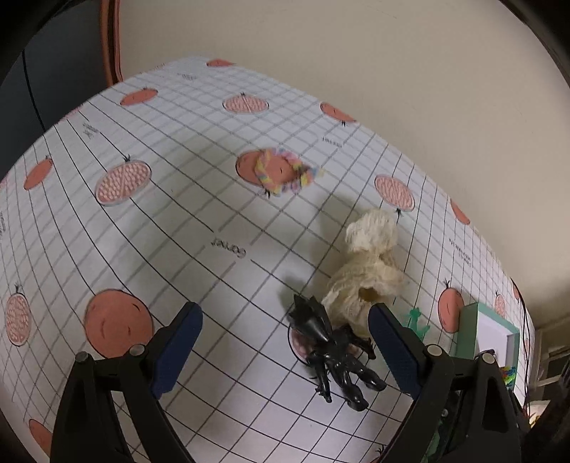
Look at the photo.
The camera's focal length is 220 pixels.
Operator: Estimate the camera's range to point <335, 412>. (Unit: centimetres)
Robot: Around 14.0cm.
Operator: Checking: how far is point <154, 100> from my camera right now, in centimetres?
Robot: About 25.2cm from the camera.
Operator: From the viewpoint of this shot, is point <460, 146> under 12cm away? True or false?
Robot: False.
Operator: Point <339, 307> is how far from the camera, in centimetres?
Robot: Roughly 16.1cm.
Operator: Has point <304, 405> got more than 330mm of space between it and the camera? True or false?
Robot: False.
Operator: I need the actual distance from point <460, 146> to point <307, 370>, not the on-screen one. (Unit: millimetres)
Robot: About 432mm.
